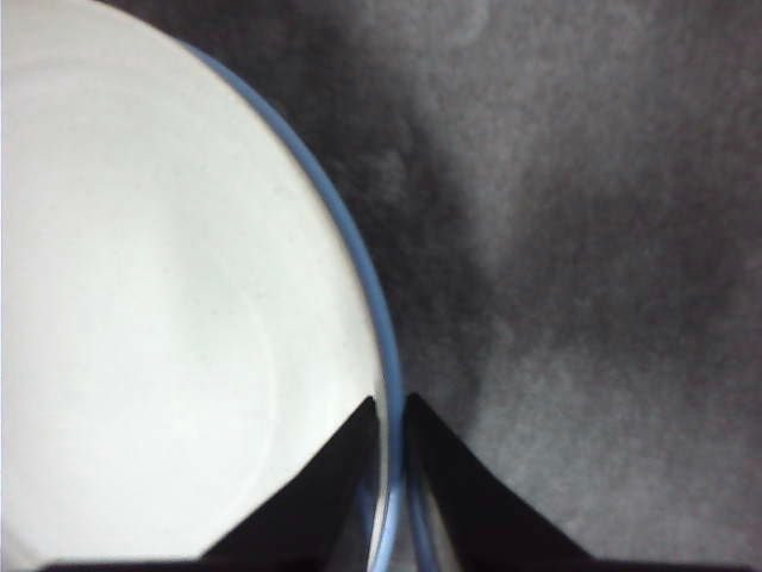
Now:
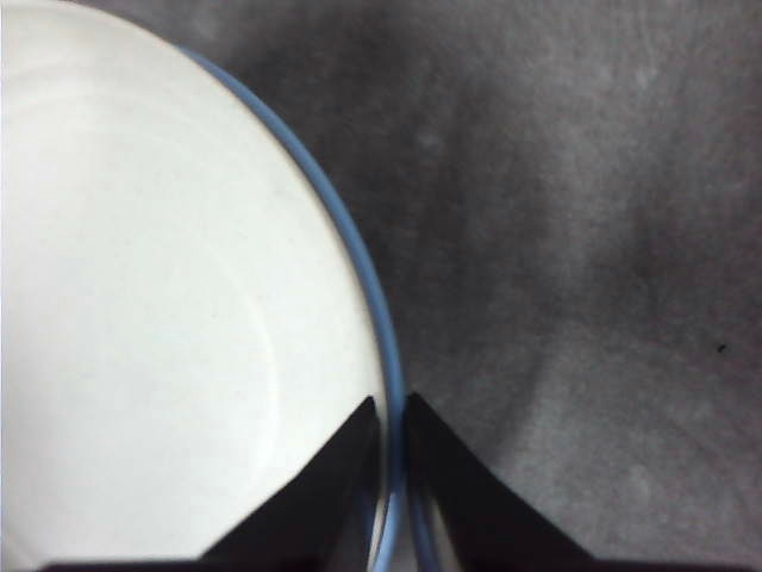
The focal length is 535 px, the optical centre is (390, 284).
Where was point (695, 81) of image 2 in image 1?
out of view
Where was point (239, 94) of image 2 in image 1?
moved
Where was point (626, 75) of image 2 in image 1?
out of view
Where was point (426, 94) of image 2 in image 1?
out of view
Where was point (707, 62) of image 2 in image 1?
out of view
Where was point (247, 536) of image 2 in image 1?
on the gripper
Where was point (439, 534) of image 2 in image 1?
on the gripper
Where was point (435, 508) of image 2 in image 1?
on the gripper
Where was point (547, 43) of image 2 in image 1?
out of view
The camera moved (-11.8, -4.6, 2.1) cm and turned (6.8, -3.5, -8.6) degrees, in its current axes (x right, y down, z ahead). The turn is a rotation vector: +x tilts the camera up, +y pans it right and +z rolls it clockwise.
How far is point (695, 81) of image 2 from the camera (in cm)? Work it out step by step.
Same point in image 1: out of view, so can't triangulate
Depth by eye ≈ 15.5 cm
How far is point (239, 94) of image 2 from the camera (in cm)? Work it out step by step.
Same point in image 1: it moved, so can't triangulate
Depth by eye ≈ 13.8 cm
